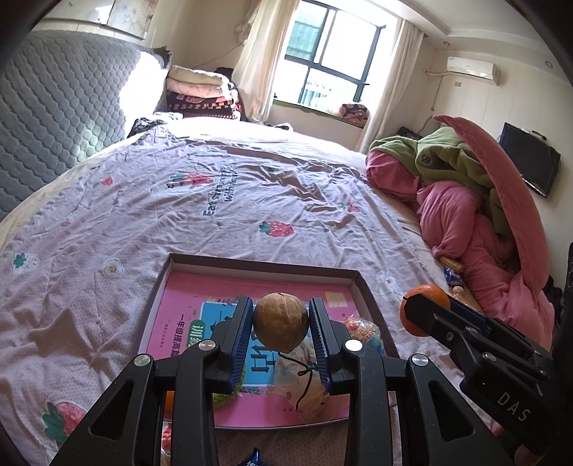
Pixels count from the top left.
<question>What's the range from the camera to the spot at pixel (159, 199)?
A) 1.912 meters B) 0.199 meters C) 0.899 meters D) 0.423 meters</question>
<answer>D</answer>
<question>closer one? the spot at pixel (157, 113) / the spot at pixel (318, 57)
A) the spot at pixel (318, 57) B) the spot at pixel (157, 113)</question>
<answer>B</answer>
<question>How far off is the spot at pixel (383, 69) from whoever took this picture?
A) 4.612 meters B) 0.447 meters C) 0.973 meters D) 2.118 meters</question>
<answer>D</answer>
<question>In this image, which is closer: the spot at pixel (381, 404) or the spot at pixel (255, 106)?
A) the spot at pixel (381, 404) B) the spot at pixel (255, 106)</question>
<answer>A</answer>
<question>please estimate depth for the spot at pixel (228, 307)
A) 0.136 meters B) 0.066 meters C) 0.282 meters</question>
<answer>C</answer>
